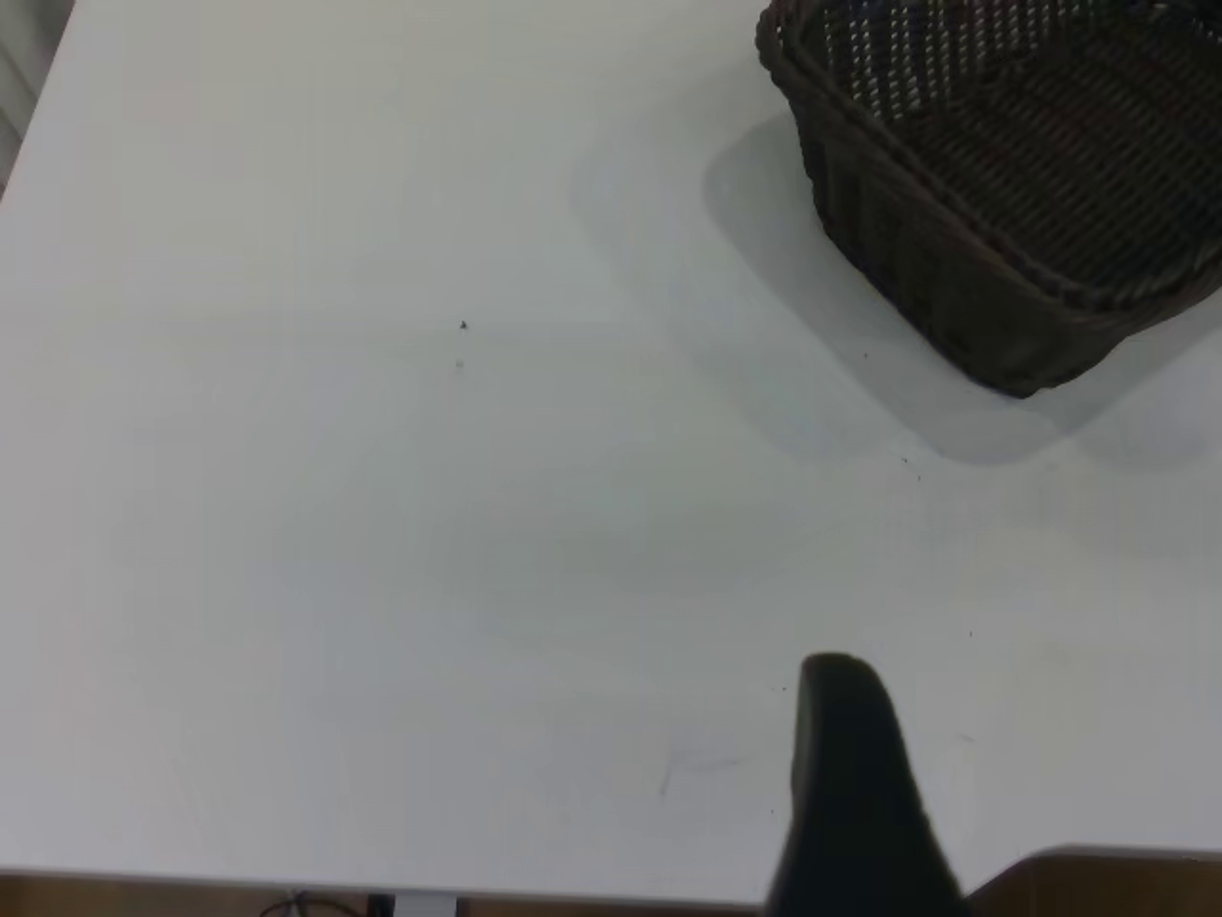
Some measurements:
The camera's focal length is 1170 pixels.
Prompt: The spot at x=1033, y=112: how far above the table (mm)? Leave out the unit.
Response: 16

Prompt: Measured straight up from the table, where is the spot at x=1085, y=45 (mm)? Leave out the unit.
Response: 33

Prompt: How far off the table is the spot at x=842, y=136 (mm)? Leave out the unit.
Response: 97

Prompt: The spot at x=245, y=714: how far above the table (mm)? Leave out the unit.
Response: 0

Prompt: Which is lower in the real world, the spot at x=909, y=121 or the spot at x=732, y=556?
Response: spot at x=732, y=556

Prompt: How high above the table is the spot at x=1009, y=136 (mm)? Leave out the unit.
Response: 16

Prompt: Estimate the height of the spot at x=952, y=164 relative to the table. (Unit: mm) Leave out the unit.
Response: 16

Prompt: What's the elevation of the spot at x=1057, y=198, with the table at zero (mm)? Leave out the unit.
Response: 15

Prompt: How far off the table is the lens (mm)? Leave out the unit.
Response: 425

